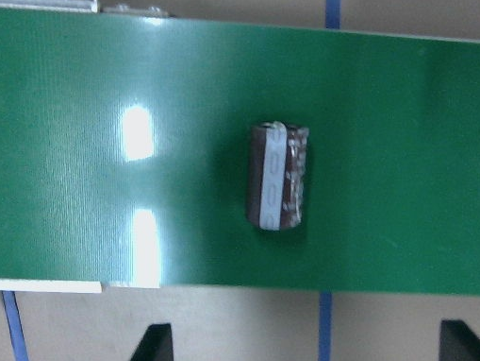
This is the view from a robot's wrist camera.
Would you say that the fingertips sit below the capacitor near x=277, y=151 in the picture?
yes

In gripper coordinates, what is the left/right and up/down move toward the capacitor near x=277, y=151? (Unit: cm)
left: 0.8cm, then up: 6.2cm

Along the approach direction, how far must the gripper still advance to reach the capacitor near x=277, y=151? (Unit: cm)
7.4cm

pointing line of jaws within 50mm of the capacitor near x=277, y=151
no

